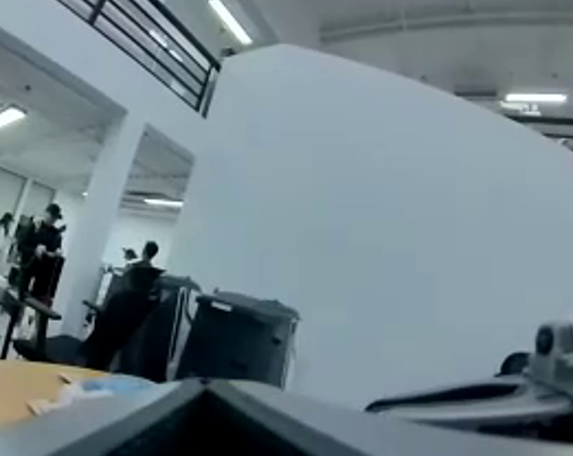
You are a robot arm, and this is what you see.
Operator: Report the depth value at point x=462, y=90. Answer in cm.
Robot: 577.1 cm
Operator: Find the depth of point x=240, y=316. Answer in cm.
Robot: 166.3 cm
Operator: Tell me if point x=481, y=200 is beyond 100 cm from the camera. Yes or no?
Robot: yes
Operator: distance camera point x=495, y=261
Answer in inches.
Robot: 77.6 in
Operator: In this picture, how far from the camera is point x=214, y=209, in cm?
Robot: 285.0 cm
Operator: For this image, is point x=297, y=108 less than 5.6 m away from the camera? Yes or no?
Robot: yes
